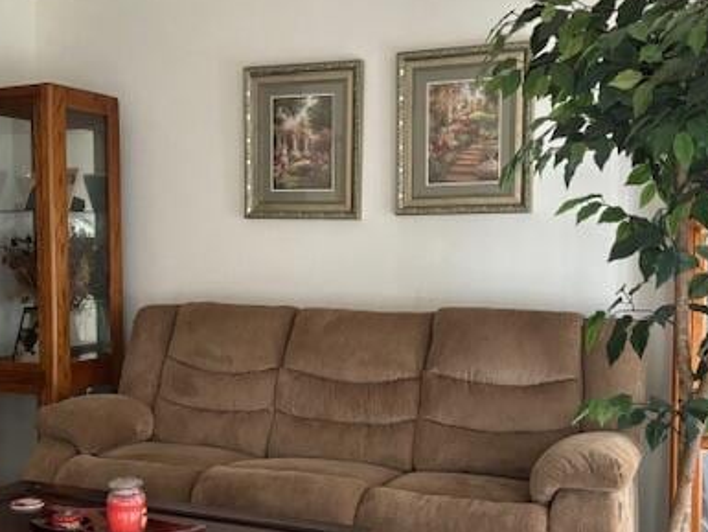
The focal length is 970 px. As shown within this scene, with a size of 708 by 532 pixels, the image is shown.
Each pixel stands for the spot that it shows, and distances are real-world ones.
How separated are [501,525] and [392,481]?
1.58ft

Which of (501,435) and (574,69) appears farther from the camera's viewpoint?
(501,435)

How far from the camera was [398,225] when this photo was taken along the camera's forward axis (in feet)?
12.7

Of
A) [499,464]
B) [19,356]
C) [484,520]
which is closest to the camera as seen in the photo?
[484,520]

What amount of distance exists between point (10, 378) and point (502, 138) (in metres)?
2.21

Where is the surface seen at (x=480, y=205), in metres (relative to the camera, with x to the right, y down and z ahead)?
(0.48, -0.23, 3.72)

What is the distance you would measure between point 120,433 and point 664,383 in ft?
6.42

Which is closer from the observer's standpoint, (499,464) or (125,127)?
(499,464)

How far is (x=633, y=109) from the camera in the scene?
1.70 m

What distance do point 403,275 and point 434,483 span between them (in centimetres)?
104

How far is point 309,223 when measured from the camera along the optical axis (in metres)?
4.03

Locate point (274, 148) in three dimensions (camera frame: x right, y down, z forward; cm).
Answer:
(-33, -49, 409)

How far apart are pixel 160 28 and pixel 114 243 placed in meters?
0.98

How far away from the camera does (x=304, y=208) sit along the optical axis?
4.02 m

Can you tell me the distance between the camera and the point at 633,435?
314cm

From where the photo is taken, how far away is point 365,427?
3457mm

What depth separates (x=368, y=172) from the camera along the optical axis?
3935mm

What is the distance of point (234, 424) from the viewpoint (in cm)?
362

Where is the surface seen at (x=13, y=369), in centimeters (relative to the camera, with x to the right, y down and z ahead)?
(-142, 43, 395)

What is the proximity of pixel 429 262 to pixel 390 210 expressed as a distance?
0.26 metres

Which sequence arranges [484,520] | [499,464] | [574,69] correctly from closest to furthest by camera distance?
[574,69]
[484,520]
[499,464]

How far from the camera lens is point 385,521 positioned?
2.82 metres
